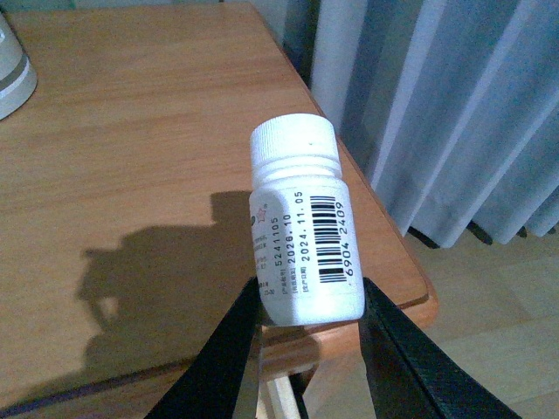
camera distance: the surface at x=134, y=394 less than the nightstand @ x=132, y=175?
=> Yes
What distance separates the medicine bottle @ x=301, y=236 from the camera?
=> In camera coordinates, the medicine bottle @ x=301, y=236 has a depth of 0.086 m.
What distance is the surface at x=36, y=102 from the camera at?
=> The camera sees the surface at x=36, y=102 at a depth of 0.257 m.
Say which is more distant from the camera: the surface at x=210, y=63 or the surface at x=169, y=257.
=> Ranking the surface at x=210, y=63 and the surface at x=169, y=257 by depth, the farther comes out as the surface at x=210, y=63.
Please estimate how far the nightstand @ x=132, y=175 lies from the medicine bottle @ x=301, y=236.
=> The vector from the nightstand @ x=132, y=175 to the medicine bottle @ x=301, y=236 has a length of 0.161 m.
